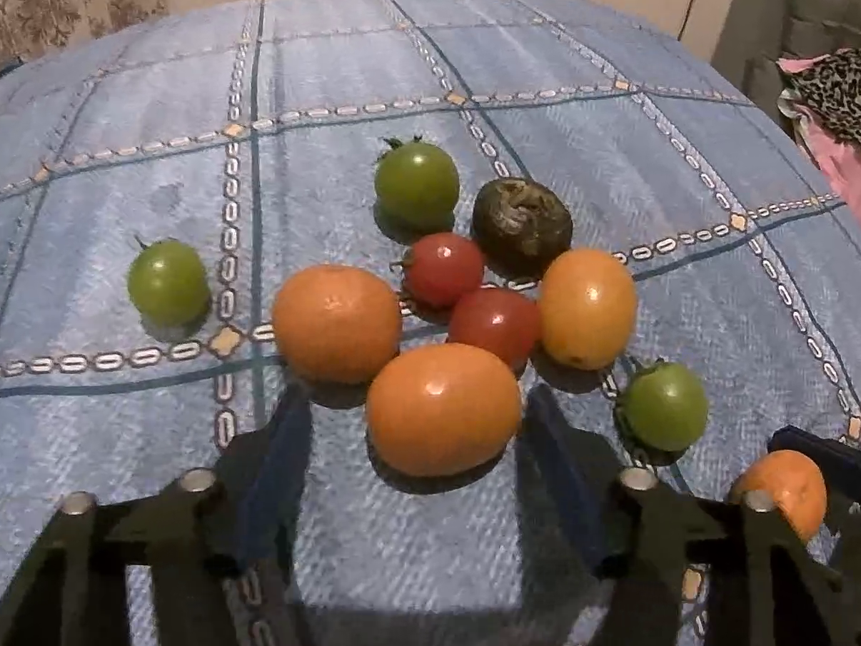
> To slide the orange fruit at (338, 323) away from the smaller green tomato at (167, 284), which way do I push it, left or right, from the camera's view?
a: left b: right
b
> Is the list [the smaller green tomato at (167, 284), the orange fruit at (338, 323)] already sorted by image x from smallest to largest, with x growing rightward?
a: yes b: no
a
